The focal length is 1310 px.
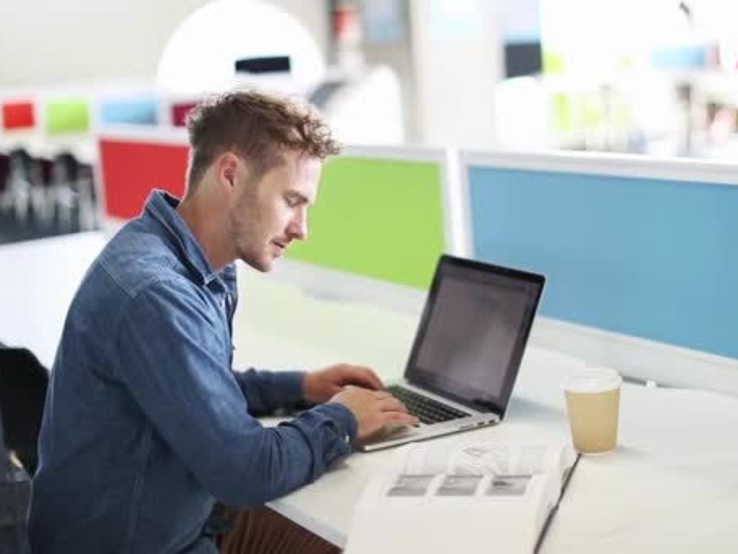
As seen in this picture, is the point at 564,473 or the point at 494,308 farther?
the point at 494,308

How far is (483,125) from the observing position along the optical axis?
30.8ft

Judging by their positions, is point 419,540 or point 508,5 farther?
point 508,5

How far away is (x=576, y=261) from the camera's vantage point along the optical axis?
2.42 m

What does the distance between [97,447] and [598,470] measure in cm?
67

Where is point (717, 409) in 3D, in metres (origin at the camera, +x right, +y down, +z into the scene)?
(0.55, 0.21, 2.04)

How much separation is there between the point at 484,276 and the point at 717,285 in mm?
383

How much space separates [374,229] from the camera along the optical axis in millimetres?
3033

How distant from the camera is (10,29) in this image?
10.5 meters

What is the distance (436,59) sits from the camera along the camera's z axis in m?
9.07

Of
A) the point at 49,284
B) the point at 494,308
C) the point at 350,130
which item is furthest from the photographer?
the point at 350,130

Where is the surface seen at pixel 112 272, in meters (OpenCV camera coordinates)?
(-0.34, -0.01, 1.75)

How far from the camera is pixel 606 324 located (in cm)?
237

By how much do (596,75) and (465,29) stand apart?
314 cm

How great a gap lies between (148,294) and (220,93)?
0.35m

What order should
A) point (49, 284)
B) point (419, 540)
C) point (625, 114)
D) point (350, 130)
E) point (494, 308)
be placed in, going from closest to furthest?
1. point (419, 540)
2. point (494, 308)
3. point (49, 284)
4. point (350, 130)
5. point (625, 114)

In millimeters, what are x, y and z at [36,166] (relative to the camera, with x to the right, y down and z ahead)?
(-2217, -740, 8854)

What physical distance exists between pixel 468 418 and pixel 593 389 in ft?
0.93

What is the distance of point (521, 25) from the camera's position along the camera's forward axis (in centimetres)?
1220

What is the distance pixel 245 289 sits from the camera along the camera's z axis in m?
3.41

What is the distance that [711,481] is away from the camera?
1707 mm

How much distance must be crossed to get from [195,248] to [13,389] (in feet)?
2.75

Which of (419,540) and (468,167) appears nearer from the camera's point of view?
(419,540)
